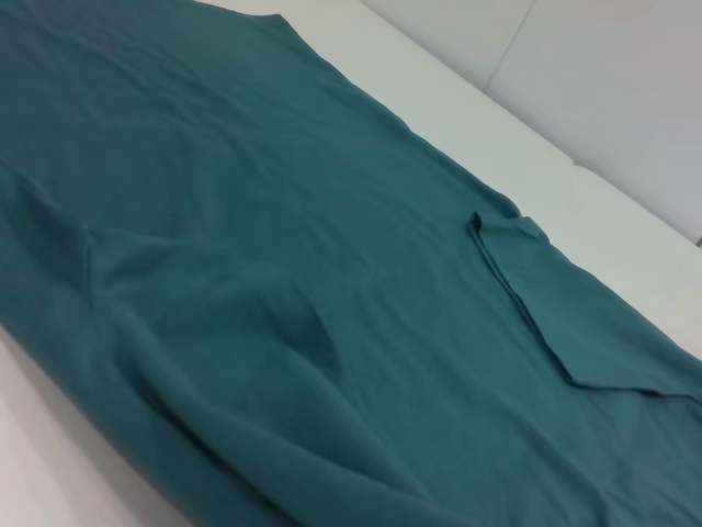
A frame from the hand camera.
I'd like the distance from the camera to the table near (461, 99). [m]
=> 0.933
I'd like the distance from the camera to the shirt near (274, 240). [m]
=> 0.397
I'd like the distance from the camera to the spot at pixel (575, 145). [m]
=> 0.949
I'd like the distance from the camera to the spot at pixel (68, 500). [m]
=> 0.223
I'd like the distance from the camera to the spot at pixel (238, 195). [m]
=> 0.425
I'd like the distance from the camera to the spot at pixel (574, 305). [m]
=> 0.500
